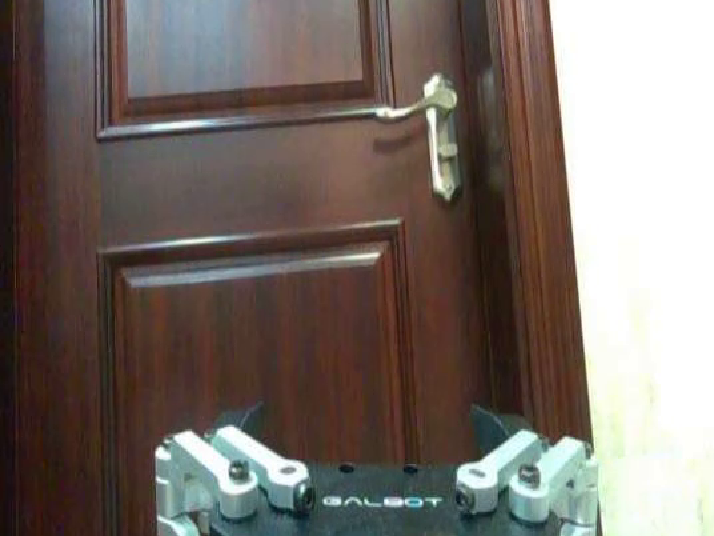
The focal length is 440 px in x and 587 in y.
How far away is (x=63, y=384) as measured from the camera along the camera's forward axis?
0.604 m

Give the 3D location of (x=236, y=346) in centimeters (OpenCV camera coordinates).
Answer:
(-17.7, 8.5, 63.3)

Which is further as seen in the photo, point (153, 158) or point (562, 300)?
point (153, 158)

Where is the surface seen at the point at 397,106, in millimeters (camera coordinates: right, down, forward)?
(62, -187, 672)

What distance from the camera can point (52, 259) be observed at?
2.020ft

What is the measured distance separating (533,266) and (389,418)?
0.256 m

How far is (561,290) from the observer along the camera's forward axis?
1.795ft

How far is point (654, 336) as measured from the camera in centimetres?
55.7

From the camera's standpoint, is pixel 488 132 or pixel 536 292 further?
pixel 488 132

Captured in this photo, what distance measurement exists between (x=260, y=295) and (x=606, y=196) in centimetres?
48.1

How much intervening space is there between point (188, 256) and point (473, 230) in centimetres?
42.6

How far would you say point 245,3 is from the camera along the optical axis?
0.670 m

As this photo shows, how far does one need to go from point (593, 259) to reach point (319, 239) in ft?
1.216

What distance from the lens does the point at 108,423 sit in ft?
1.997

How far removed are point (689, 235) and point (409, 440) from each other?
1.378 ft

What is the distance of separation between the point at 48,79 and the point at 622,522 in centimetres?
90.9

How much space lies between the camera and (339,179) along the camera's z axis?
2.159 ft

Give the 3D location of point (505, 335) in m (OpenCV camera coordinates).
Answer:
(0.200, 0.068, 0.590)

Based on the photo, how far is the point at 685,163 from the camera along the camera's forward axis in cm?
57.3

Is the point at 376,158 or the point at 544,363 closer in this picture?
the point at 544,363

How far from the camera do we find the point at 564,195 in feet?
1.819
